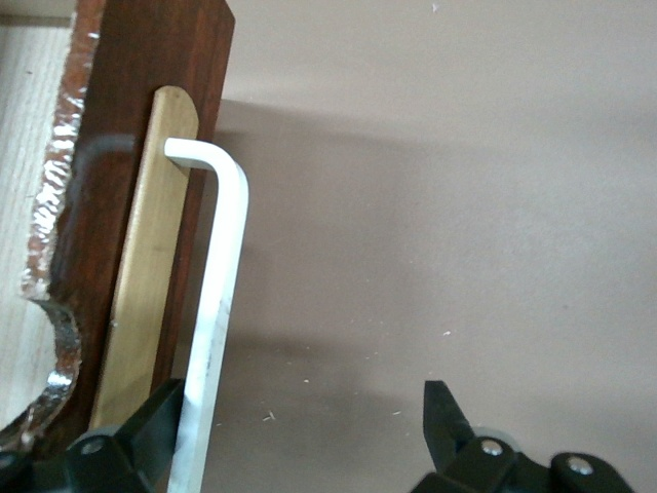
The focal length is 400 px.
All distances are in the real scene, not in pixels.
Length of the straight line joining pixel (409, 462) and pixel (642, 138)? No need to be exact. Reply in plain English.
Measured in 3D, the distance from pixel (409, 462) to pixel (642, 138) is 10 inches.
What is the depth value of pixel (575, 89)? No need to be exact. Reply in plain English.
Pixel (575, 89) is at a depth of 11 inches.
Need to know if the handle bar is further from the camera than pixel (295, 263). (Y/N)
N
